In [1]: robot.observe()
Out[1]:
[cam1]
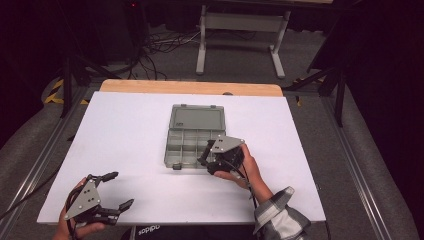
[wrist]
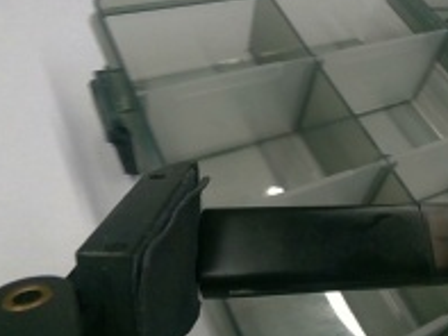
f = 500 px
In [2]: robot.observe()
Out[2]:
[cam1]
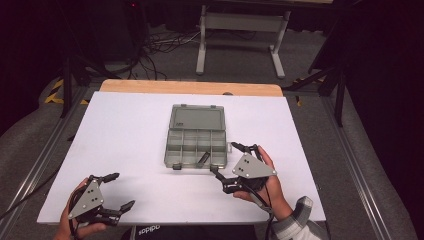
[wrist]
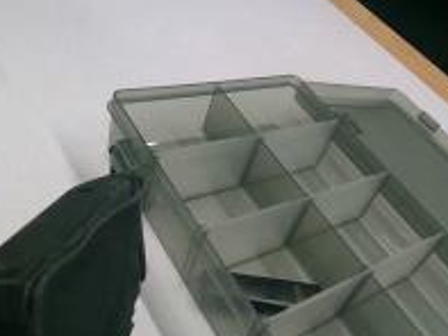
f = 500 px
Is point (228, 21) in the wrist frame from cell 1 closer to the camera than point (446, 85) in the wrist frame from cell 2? yep
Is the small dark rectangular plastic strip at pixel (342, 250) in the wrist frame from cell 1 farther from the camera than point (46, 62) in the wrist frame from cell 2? nope
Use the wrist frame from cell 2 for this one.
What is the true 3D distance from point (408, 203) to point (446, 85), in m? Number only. 0.327
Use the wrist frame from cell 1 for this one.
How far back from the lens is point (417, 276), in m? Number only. 0.080
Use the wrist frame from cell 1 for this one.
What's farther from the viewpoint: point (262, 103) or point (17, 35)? point (17, 35)
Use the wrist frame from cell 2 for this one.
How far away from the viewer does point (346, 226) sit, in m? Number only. 0.298
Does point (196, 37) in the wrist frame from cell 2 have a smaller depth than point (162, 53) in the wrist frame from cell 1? nope
